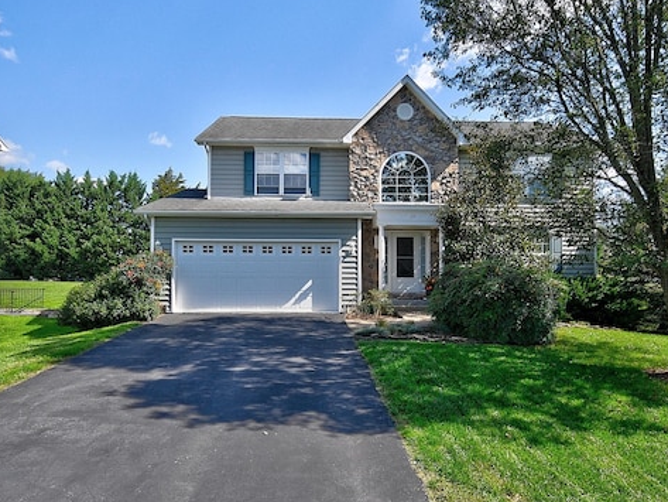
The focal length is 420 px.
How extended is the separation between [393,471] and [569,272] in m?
14.0

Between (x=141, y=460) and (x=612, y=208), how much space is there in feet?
26.6

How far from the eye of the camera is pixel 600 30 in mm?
7282

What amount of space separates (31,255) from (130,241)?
691cm

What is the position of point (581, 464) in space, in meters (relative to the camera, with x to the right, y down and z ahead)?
(2.34, 2.02, 4.08)

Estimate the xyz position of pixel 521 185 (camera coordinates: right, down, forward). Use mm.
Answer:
(4054, -1408, 9256)

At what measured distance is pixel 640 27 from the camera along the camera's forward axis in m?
6.85

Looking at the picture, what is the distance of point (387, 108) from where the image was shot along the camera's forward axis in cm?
1490

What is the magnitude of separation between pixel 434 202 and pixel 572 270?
18.8 ft

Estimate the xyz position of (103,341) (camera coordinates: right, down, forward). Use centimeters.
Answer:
(-489, 192, 885)

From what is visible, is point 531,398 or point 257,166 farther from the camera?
point 257,166

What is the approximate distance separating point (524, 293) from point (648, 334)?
5066 millimetres

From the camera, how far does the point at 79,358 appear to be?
298 inches

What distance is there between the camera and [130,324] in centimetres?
1083

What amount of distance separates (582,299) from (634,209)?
22.7ft

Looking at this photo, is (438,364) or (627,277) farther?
(627,277)

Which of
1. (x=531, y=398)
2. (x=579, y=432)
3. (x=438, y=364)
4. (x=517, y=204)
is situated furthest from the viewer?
(x=517, y=204)

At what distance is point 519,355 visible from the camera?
26.0 ft

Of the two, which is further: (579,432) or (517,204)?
(517,204)

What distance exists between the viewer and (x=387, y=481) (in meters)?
3.69

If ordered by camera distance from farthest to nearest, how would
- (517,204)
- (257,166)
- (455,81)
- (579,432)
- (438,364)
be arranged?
(257,166), (517,204), (455,81), (438,364), (579,432)

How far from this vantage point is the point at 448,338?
936cm

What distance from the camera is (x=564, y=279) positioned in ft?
45.2
